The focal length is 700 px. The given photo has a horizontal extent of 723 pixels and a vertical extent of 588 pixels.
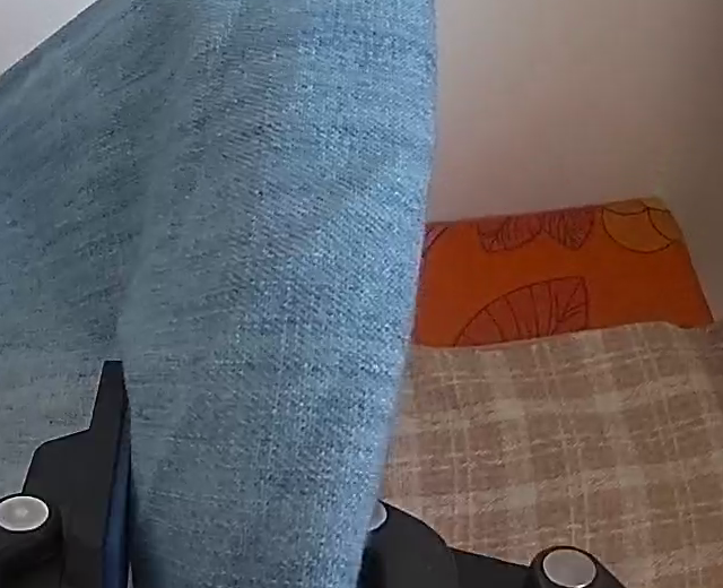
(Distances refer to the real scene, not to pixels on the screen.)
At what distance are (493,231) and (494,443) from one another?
149mm

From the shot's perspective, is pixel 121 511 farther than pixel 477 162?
No

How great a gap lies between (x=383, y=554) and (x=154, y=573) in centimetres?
3.0

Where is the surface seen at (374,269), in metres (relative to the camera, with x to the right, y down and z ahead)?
(0.002, -0.003, 0.088)

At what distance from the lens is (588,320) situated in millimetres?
348

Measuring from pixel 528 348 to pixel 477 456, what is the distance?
0.06m

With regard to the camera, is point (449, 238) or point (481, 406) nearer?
point (481, 406)

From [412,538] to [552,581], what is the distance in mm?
18

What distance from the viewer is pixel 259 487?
0.08 metres

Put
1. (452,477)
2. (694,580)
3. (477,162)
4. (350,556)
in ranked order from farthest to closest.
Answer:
(477,162) → (452,477) → (694,580) → (350,556)

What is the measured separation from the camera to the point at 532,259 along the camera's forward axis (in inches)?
14.95

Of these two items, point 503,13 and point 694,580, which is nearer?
point 694,580

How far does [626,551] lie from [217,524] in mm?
205

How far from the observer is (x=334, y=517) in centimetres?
7.9

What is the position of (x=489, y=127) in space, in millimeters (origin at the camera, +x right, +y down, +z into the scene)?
(67, -81, 344)

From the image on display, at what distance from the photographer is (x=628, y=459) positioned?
26.7cm

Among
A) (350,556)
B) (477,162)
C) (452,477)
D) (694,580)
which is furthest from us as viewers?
(477,162)

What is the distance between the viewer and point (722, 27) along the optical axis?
12.04 inches

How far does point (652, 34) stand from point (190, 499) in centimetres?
31.6

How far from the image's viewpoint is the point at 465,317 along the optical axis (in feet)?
1.18

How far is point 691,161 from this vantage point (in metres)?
0.36

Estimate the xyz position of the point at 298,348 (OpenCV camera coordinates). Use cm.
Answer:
(-0.7, 0.7, 8.4)

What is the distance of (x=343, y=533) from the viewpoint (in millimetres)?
79
